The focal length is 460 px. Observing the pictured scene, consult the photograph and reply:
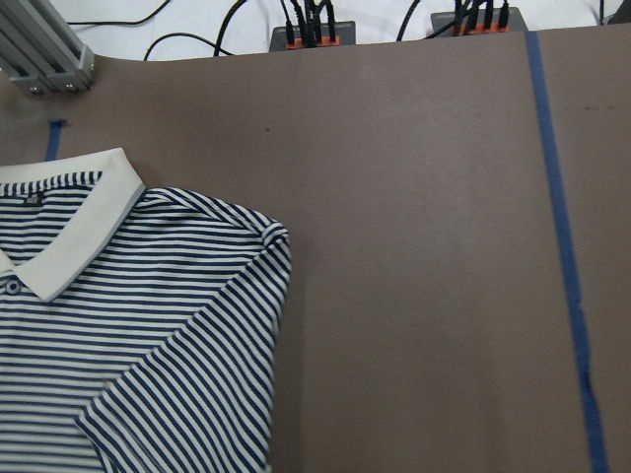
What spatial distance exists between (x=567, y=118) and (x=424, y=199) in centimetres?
12.8

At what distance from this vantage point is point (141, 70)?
0.41 meters

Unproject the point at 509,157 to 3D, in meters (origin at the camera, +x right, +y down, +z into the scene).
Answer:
(0.144, -0.058, 0.342)

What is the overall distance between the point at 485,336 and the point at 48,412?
30.4cm

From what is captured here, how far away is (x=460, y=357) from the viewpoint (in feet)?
0.98

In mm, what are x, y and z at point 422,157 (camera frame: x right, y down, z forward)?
(81, -60, 350)

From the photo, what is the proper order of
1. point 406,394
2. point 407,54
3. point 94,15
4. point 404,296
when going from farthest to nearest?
1. point 94,15
2. point 407,54
3. point 404,296
4. point 406,394

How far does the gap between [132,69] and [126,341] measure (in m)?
0.24

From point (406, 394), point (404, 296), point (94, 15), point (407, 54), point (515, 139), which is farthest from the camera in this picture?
point (94, 15)

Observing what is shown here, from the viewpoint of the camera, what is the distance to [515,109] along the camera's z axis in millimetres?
354

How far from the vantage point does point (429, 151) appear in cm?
35.1

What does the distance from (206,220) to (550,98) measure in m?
0.28

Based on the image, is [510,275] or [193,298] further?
[193,298]

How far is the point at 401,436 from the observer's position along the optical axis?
11.32 inches

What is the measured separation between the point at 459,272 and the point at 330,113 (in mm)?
162

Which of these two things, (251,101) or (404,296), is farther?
(251,101)

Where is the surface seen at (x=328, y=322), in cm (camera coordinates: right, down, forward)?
(0.8, 6.1, 31.7)

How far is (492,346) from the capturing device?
299mm

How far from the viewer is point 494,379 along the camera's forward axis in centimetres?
29.2

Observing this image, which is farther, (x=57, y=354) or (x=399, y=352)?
(x=57, y=354)

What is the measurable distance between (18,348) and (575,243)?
0.40 m

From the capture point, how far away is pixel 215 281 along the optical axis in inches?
13.22

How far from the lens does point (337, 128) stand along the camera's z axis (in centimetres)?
36.6
